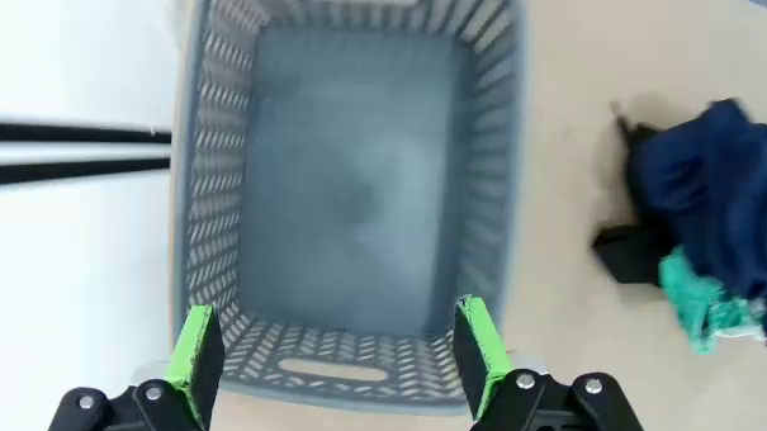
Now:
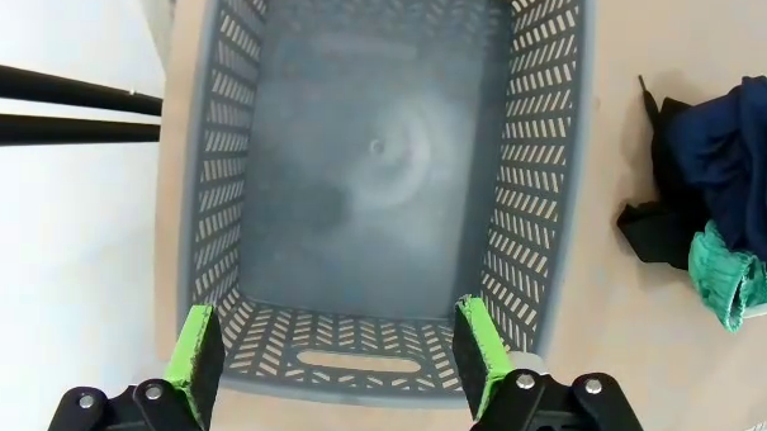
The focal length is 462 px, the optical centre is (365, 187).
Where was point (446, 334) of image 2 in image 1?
[422, 346]
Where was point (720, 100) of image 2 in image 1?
[686, 126]
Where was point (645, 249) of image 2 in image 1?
[622, 270]
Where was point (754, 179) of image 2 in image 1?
[713, 205]
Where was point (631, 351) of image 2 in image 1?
[612, 368]
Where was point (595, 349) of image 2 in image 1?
[573, 364]
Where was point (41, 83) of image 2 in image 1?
[68, 130]
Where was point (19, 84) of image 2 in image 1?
[49, 133]
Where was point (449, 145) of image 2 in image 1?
[421, 177]
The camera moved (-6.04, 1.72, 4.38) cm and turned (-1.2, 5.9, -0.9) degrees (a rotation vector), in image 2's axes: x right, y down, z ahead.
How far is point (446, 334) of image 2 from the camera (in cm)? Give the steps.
In image 1: (422, 346)
Lens distortion: too large to triangulate
Depth ≈ 35.8 cm
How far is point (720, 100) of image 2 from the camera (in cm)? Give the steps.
In image 1: (686, 126)
Lens distortion: too large to triangulate
Depth ≈ 29.0 cm
